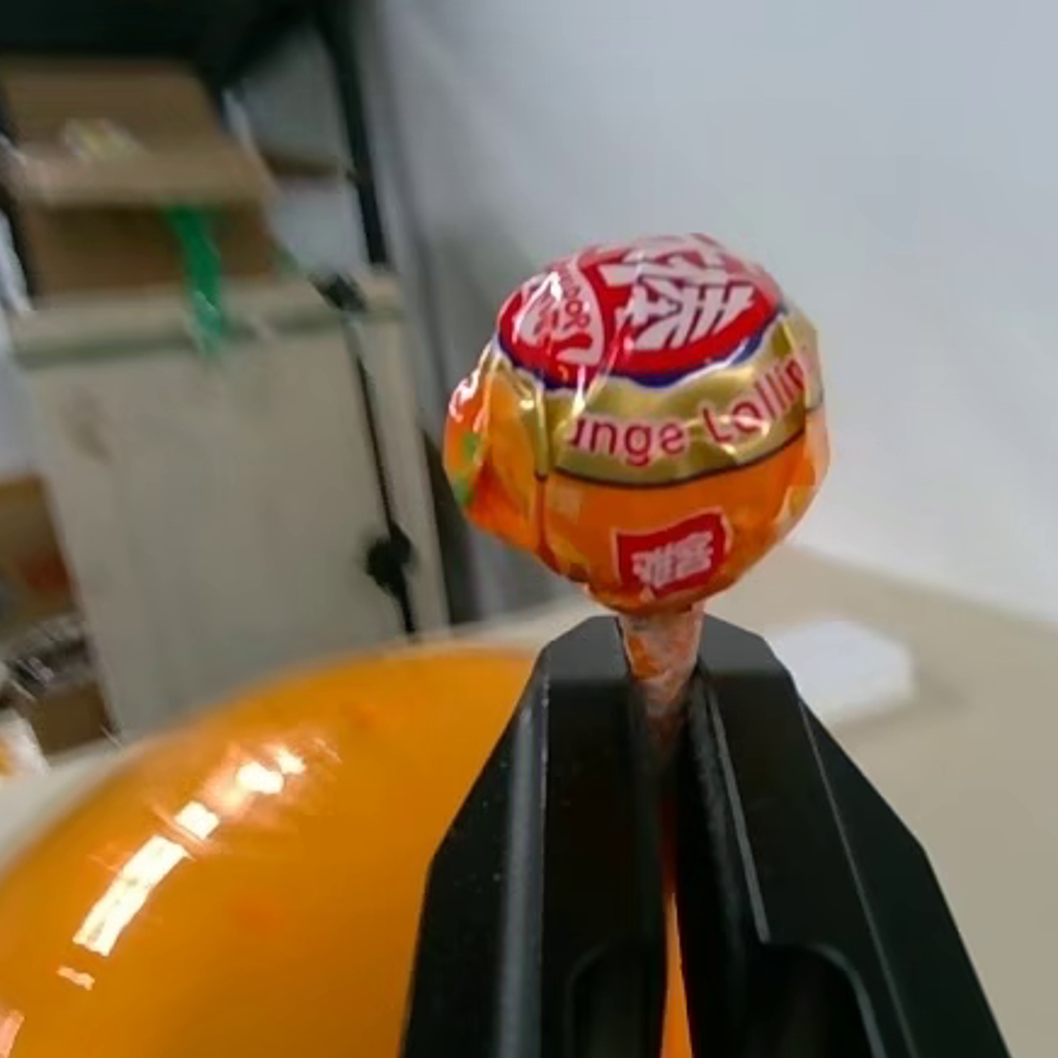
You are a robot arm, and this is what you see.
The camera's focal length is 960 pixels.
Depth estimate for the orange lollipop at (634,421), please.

around 6.8 cm

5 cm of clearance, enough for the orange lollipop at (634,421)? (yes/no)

yes

